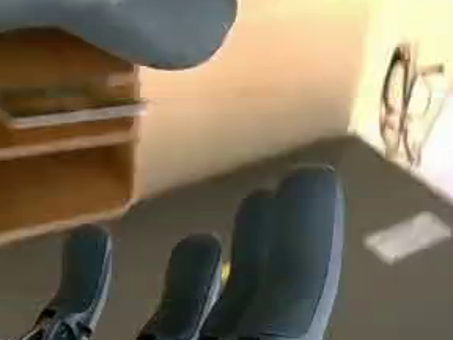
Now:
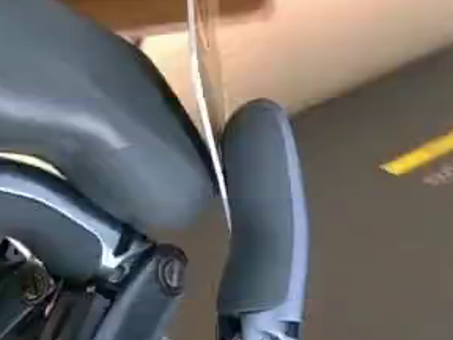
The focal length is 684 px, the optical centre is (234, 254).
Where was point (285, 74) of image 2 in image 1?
[144, 172]
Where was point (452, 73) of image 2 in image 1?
[275, 187]
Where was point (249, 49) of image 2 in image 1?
hidden
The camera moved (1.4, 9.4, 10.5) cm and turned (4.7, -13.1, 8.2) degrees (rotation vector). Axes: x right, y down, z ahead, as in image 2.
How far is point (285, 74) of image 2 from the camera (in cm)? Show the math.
In image 1: (144, 172)
Lens distortion: small
Corrected for the turn = (144, 172) rotated by (-4.7, 13.1, -8.2) degrees = (294, 231)
Disparity in y = 231 - 74 = 157 px
Pixels from centre = 231 - 254 = -23 px
Depth = (focal length * move down - pixels from centre * move ahead) / disparity = (684 * 9.4 - (-23) * 10.5) / 157 = (6429.6 - (-241.5)) / 157 = 6671.1 / 157 = 42.5 cm
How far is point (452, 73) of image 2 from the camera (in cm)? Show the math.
In image 1: (275, 187)
Lens distortion: small
Corrected for the turn = (275, 187) rotated by (-4.7, 13.1, -8.2) degrees = (429, 225)
Disparity in y = 225 - 73 = 152 px
Pixels from centre = 225 - 254 = -29 px
Depth = (focal length * move down - pixels from centre * move ahead) / disparity = (684 * 9.4 - (-29) * 10.5) / 152 = (6429.6 - (-304.5)) / 152 = 6734.1 / 152 = 44.3 cm
